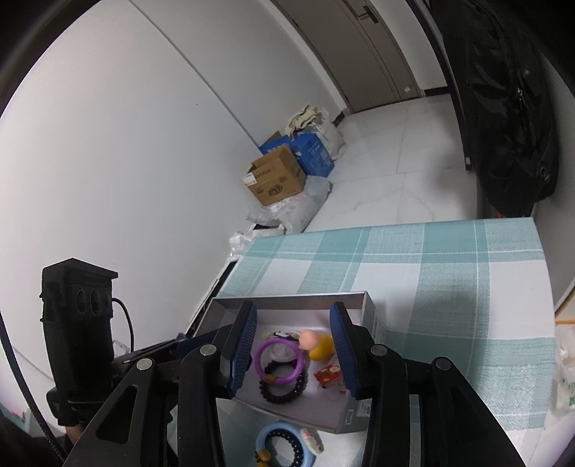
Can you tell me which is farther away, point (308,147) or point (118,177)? Point (308,147)
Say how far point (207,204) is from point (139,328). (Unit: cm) 69.3 cm
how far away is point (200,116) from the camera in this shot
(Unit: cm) 95.8 cm
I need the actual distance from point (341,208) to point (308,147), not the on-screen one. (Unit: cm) 44.0 cm
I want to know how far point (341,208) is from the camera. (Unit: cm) 105.9 cm
